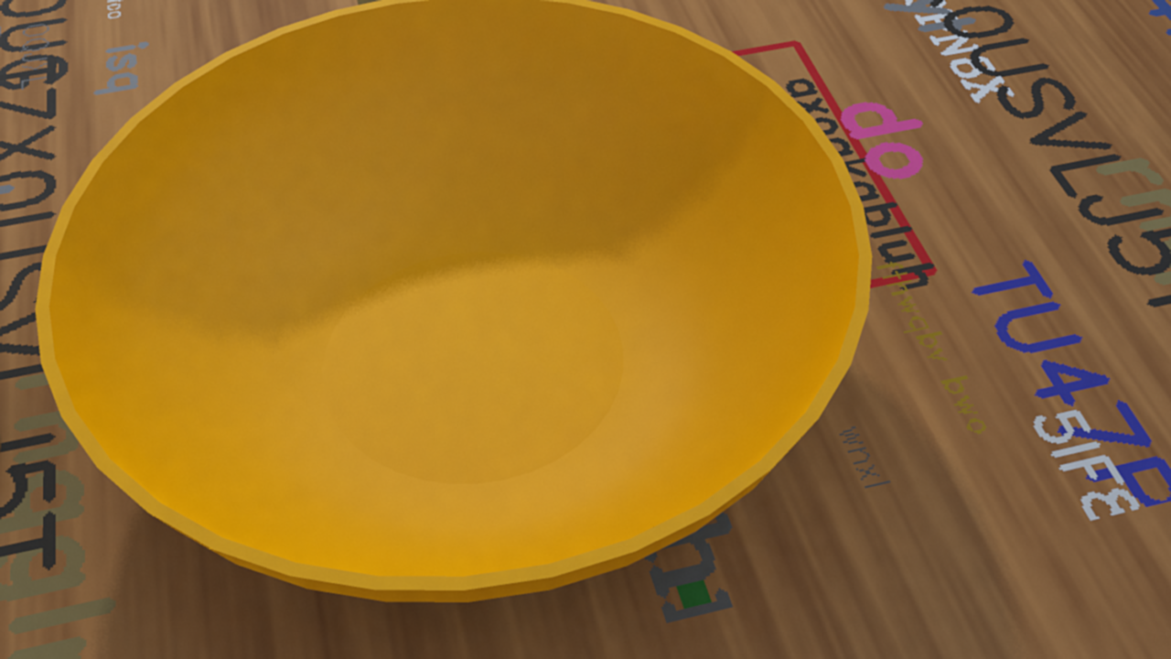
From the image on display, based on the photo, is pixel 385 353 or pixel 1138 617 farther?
pixel 385 353

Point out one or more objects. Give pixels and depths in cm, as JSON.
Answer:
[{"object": "bowl", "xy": [454, 296], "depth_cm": 36.8}]

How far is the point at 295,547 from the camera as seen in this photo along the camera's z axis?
295mm

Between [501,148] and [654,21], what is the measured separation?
0.058m

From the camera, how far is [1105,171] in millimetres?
403

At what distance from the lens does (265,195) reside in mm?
371

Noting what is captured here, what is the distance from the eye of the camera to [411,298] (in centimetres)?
36.7

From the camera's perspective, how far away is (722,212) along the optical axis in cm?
36.3

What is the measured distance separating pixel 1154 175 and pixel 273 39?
26.1 cm

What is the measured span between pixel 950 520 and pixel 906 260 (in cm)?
8.7

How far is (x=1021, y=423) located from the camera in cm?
34.2

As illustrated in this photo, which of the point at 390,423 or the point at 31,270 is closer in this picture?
the point at 390,423

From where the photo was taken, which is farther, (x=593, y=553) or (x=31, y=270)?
(x=31, y=270)

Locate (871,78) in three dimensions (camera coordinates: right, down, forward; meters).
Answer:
(0.093, -0.081, 0.434)

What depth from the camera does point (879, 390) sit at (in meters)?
0.349

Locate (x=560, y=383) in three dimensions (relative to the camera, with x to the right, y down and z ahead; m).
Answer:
(-0.007, 0.014, 0.347)

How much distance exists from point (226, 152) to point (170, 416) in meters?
0.083

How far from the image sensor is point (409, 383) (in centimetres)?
34.7
